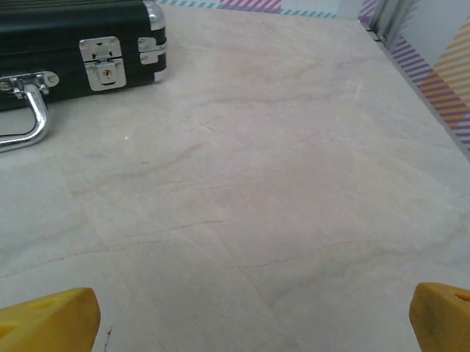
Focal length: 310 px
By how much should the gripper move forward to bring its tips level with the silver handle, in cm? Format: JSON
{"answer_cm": 14.4}
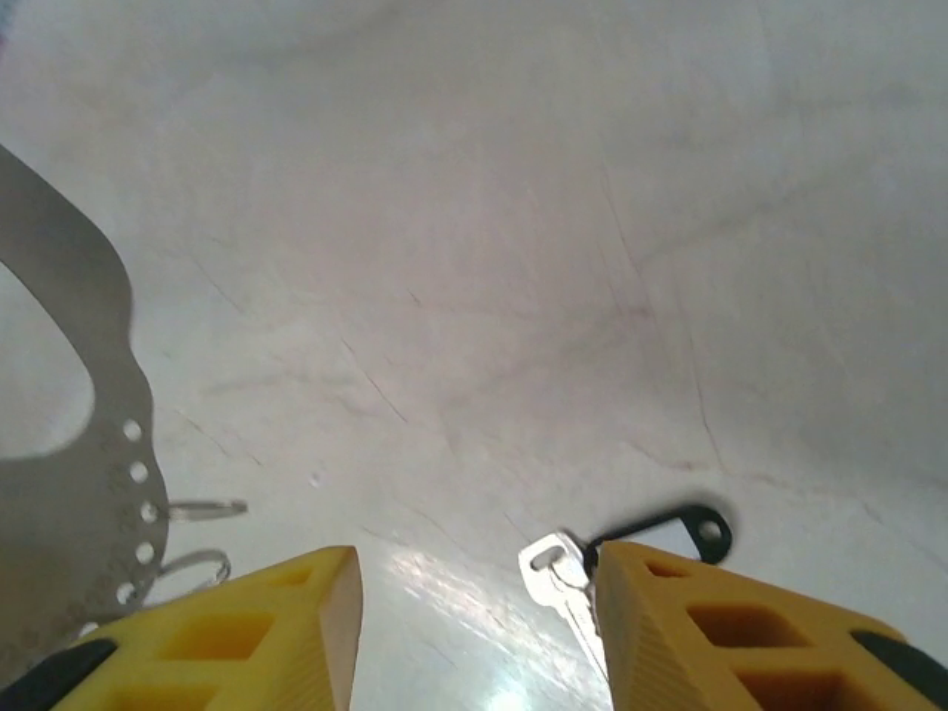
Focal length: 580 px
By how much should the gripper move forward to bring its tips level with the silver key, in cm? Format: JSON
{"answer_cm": 8.5}
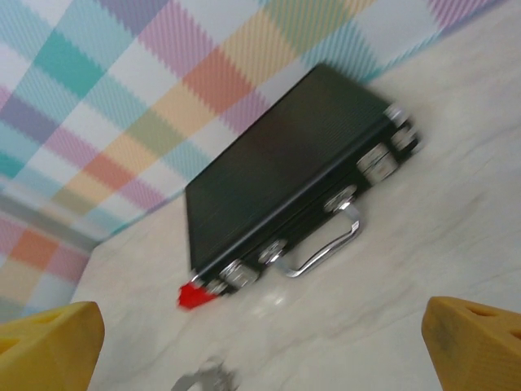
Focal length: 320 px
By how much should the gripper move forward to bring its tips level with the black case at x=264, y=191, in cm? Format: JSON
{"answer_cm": 26.7}
